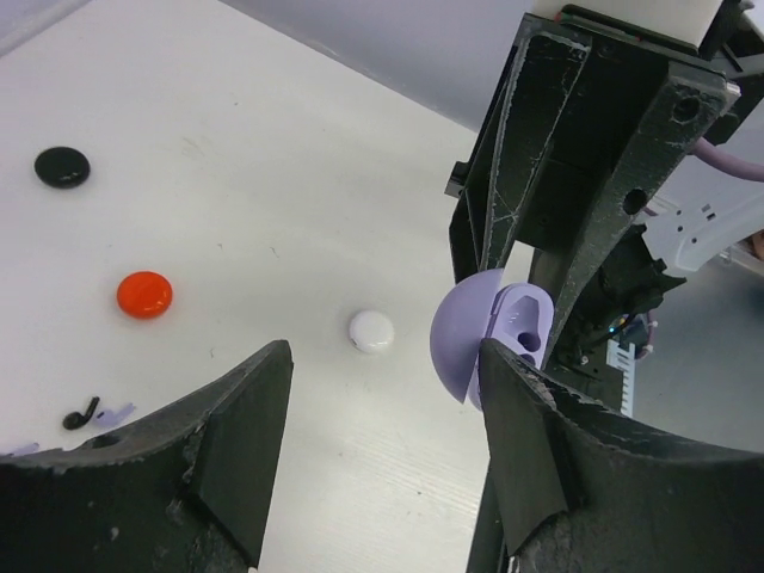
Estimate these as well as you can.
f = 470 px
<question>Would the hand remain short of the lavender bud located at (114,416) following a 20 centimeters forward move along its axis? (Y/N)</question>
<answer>N.</answer>
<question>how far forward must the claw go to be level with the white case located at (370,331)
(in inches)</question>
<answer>8.0 inches more.</answer>
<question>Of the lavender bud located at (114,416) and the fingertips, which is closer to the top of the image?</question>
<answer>The fingertips are nearer the top of the image than the lavender bud located at (114,416).</answer>
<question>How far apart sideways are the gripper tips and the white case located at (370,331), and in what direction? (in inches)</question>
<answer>Something like 0.6 inches left.</answer>
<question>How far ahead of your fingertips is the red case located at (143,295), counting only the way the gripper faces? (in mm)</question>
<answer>The red case located at (143,295): 198 millimeters.</answer>
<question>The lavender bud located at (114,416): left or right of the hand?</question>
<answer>From what I can see, left.</answer>
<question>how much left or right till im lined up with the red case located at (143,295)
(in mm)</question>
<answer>232 millimeters left to line up with the red case located at (143,295).</answer>
